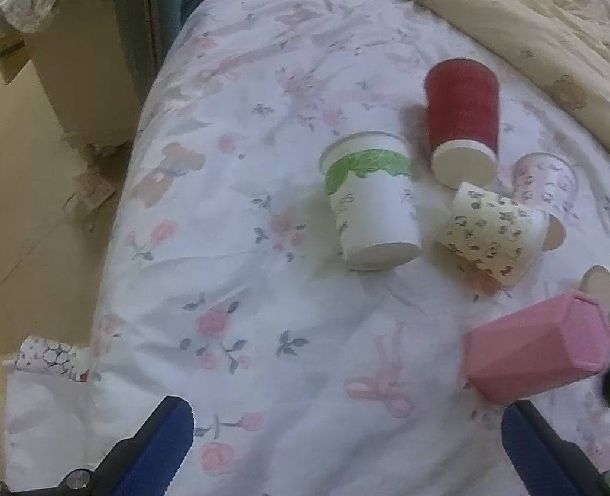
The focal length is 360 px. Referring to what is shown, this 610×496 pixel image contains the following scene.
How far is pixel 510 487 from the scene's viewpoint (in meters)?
0.186

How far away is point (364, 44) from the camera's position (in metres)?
0.429

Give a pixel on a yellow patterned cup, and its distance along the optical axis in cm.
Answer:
[498, 235], 23.4 cm

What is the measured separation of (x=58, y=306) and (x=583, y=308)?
965 mm

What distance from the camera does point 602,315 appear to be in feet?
0.542

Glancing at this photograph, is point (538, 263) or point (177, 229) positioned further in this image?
point (538, 263)

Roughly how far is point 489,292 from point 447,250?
1.93 inches

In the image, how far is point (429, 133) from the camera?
1.071 feet

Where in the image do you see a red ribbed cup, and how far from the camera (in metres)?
(462, 117), 0.298 metres

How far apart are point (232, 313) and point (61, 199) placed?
931 mm

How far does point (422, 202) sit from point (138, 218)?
23.4cm

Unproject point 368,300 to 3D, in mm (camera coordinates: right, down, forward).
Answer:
(45, 37, 254)

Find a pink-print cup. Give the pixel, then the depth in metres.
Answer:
(544, 182), 0.264 metres

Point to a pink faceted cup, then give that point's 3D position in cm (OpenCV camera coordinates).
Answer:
(539, 351), at (13.4, 5.7, 17.1)

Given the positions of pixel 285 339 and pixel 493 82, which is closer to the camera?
pixel 285 339

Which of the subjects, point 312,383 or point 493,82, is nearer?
point 312,383

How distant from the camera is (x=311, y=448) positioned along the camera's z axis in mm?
195

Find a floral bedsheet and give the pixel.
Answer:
[284, 402]

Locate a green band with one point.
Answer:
(370, 166)

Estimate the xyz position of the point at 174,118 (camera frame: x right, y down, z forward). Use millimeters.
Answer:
(-124, -125, 315)

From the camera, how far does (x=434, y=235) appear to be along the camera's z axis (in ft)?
0.944

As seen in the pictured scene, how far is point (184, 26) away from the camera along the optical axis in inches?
16.43

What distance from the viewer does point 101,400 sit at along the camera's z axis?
0.188 m
